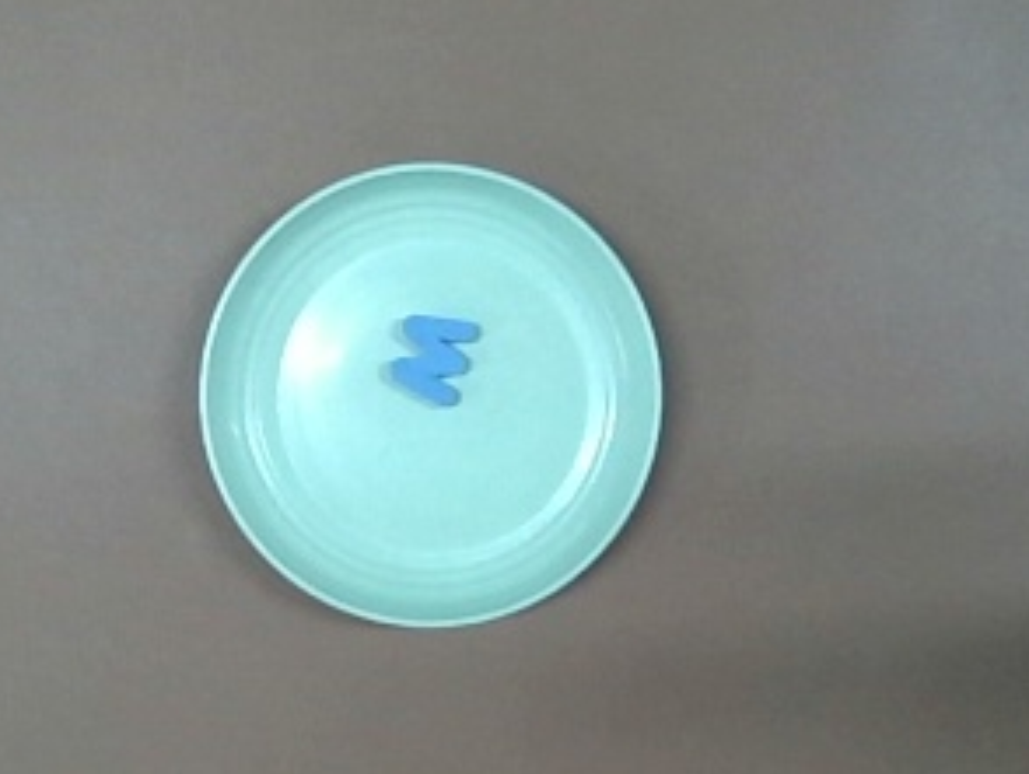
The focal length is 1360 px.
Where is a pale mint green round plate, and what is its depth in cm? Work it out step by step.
Location: (582, 509)
Endpoints: (197, 397), (663, 397)
Apparent size = 663 - 197 = 466 px
Real size ~ 20.1 cm
Depth = focal length * real size / apparent size = 1360 * 20.1 / 466 = 58.7 cm
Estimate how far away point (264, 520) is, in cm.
59.9
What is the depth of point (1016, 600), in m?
0.620
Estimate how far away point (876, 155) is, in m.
0.596
